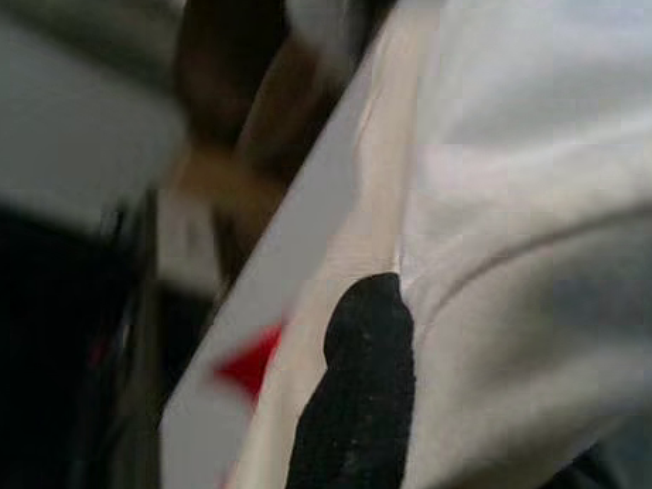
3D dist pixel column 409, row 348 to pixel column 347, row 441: 0.012 m
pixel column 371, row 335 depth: 0.064 m
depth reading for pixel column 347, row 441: 0.058 m
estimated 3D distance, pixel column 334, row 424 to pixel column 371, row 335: 0.011 m
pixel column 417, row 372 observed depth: 0.061 m
